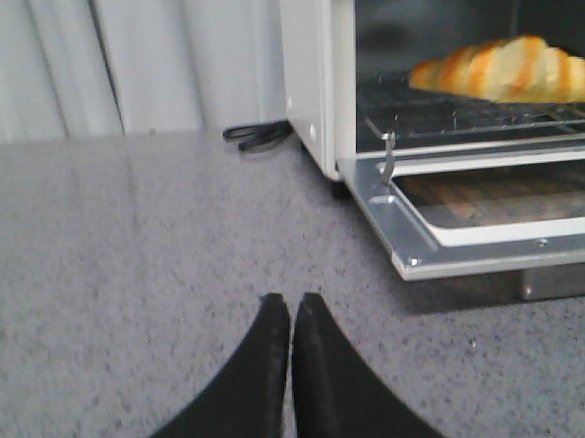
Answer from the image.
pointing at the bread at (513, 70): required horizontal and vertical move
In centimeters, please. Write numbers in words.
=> Right: seventeen centimetres, up: three centimetres.
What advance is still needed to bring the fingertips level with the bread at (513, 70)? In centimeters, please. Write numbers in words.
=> Twenty-eight centimetres.
